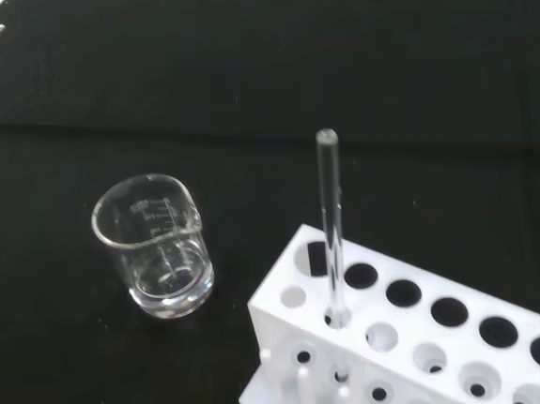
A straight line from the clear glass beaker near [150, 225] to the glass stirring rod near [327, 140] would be 27.7 cm long.
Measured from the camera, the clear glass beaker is 45.3 cm away.
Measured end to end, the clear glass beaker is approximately 11.4 cm.
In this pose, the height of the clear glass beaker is 9.8 cm.
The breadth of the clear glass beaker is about 6.8 cm.
